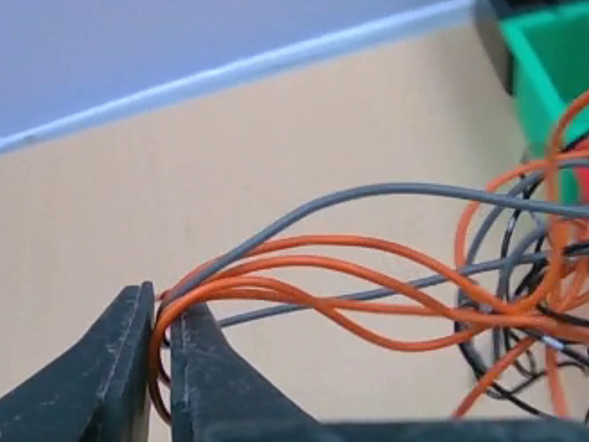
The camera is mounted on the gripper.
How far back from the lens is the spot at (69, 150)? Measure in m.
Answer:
approx. 0.621 m
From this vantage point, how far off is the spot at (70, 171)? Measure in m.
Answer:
approx. 0.600 m
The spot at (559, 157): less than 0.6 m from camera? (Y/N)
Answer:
Y
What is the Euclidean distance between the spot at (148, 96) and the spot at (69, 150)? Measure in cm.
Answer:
approx. 9.2 cm
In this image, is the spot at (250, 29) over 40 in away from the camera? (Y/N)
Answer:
N
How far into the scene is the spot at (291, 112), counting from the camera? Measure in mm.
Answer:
approx. 593 mm
